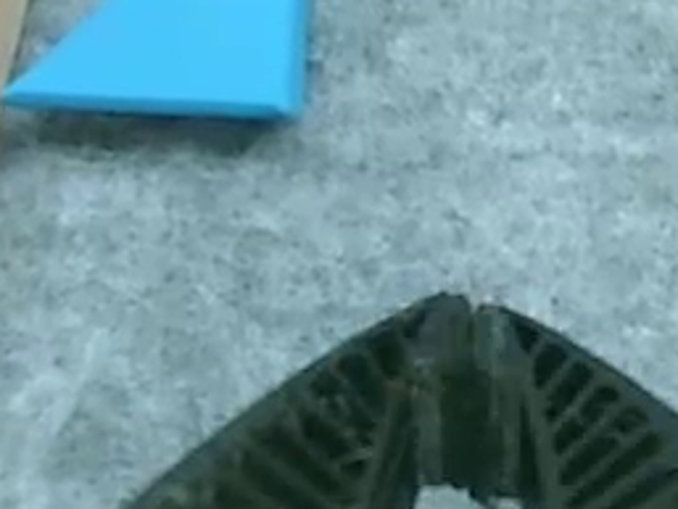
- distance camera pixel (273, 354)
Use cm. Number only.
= 14.9
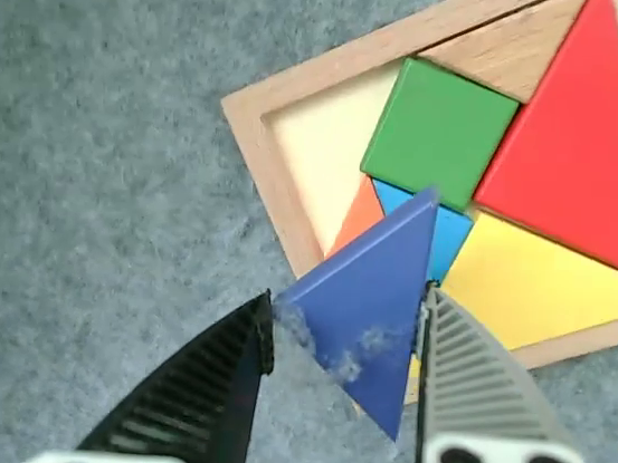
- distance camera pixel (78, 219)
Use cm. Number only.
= 18.3
